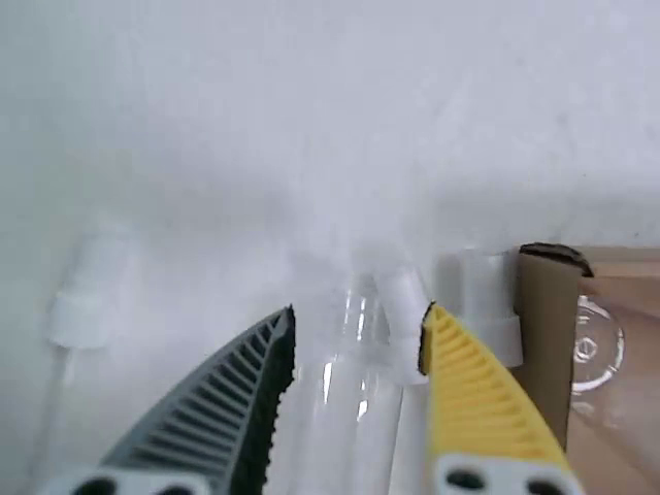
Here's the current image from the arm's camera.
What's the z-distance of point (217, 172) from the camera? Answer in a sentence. Relative to the camera, point (217, 172) sits at a depth of 7.0 inches.
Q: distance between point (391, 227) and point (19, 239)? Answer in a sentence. The vector from point (391, 227) to point (19, 239) has a length of 5.6 inches.
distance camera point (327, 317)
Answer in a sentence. The camera is separated from point (327, 317) by 7.0 inches.
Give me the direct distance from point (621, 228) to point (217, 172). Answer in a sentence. Point (621, 228) and point (217, 172) sit about 6.1 inches from each other.
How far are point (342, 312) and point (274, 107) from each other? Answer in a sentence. The actual distance between point (342, 312) and point (274, 107) is close to 3.2 inches.
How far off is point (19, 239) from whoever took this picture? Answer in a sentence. Relative to the camera, point (19, 239) sits at a depth of 7.0 inches.
